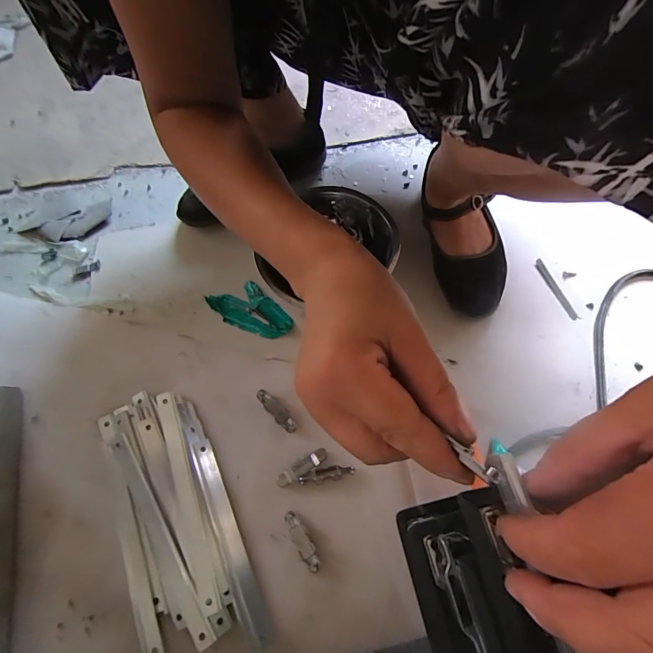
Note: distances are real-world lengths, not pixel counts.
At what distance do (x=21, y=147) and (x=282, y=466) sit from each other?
2.213 ft

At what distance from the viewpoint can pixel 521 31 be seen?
14.9 centimetres

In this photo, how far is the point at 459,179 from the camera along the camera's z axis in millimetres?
366

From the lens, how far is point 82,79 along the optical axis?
382mm

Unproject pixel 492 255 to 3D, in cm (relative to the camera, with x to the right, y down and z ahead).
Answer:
(22.1, -9.4, 47.8)

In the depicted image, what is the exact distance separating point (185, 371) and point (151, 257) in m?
0.195

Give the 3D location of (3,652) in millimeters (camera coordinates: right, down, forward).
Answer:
(-302, 304, 336)

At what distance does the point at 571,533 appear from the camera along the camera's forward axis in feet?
0.373

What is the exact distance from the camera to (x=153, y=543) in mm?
368

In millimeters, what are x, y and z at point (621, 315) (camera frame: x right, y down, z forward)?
(387, -14, 472)

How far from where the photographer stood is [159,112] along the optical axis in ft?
0.929

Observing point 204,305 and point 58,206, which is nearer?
point 204,305

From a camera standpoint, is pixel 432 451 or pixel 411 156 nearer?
pixel 432 451

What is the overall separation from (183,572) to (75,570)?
0.376 ft

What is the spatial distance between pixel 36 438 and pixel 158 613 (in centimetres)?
23.6

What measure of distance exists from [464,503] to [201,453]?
1.006 feet

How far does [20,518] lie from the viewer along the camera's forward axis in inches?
15.01

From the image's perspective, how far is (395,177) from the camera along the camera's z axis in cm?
57.9

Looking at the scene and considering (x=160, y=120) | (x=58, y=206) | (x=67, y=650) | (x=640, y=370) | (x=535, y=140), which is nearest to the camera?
(x=535, y=140)

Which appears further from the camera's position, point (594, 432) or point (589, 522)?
point (594, 432)

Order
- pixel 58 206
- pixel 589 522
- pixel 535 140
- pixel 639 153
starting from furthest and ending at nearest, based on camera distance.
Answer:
pixel 58 206
pixel 535 140
pixel 639 153
pixel 589 522

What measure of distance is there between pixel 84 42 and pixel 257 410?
1.366 ft

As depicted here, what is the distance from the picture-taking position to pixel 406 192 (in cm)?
57.1
